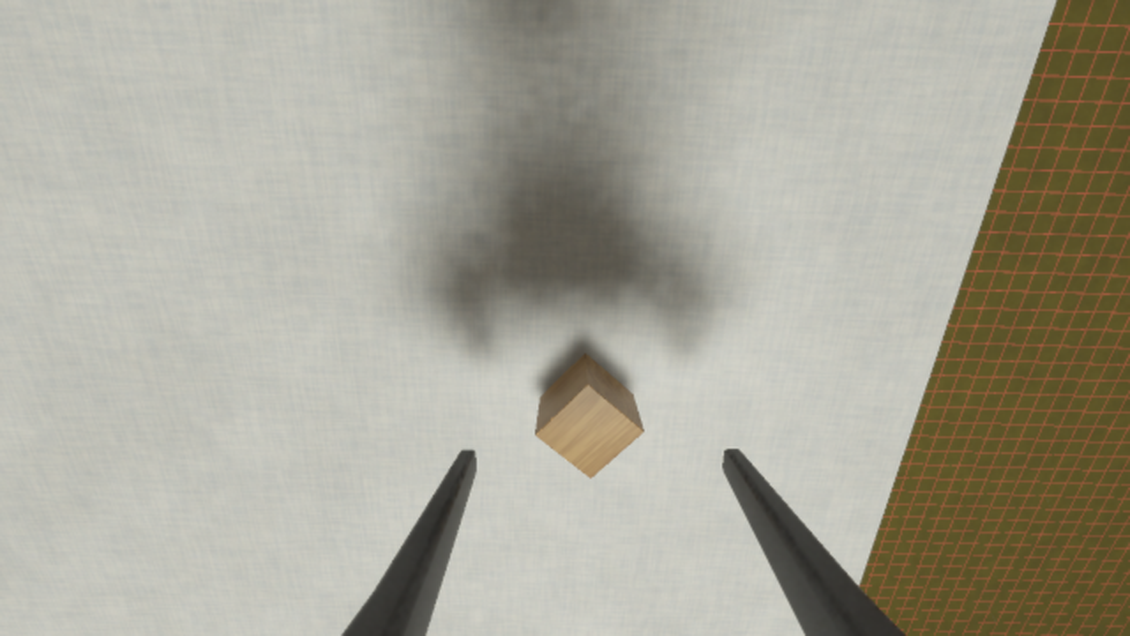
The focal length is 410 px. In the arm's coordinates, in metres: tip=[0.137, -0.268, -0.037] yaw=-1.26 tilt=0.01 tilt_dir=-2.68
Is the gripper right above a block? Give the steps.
Block: at (588, 417)
Going straight down, the gripper lands at: (595, 421)
Error right in the picture ≈ -0.004 m
Error up in the picture ≈ 0.002 m
Picture right, in the arm's axes = (cos(yaw), sin(yaw)) = (cos(-1.26), sin(-1.26)) = (0.306, -0.952)
Picture up, in the arm's axes = (-sin(yaw), cos(yaw)) = (0.952, 0.306)
Move = error right * picture right + error up * picture up = -0.004 * (0.306, -0.952) + 0.002 * (0.952, 0.306) = (0.001, 0.004) m
Goal = tip + move = (0.137, -0.268) + (0.001, 0.004) = (0.138, -0.264) m
Length of the move = sqrt(0.001^2 + 0.004^2) = 0.004 m
Lined up (within 0.02 m)? 0.004 < 0.02, so yes
